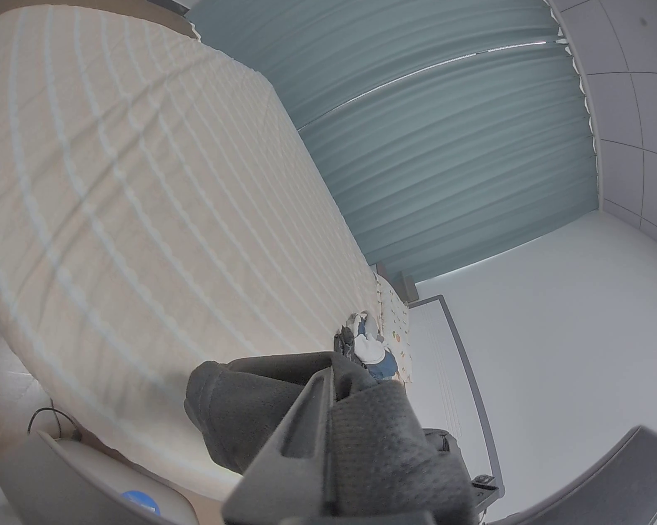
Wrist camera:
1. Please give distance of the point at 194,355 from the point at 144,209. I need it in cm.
approx. 24.0 cm
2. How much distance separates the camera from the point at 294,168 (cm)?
approx. 94.0 cm
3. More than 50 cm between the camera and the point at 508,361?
yes
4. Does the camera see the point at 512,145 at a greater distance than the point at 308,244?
yes
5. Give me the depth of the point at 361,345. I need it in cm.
approx. 72.2 cm
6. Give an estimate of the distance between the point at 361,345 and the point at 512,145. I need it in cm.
approx. 188.1 cm
